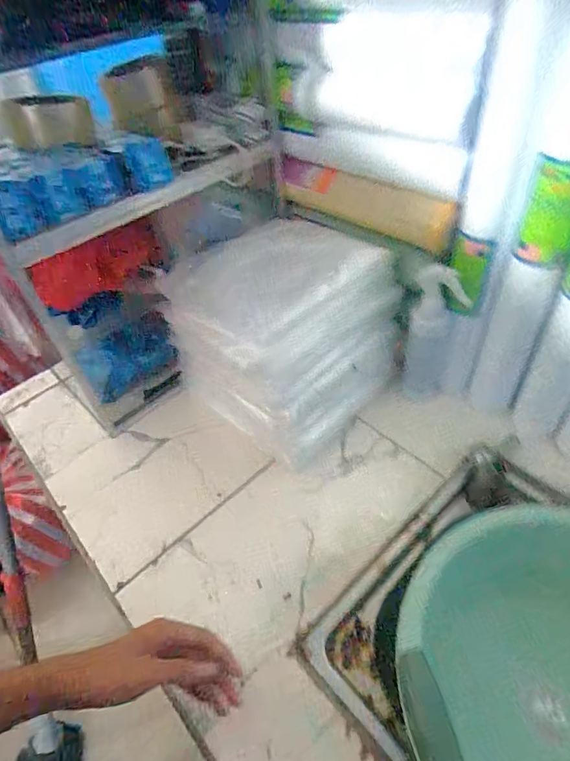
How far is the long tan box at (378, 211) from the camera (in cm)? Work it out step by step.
Edge pixels: (277, 177), (454, 231)
Real size ~ 27.4 cm
Apparent size = sqrt((454 - 277)**2 + (231 - 177)**2) = 185 px
Focal length ~ 440 px
Distance from the camera = focal length * real size / apparent size = 440 * 27.4 / 185 = 65.2 cm
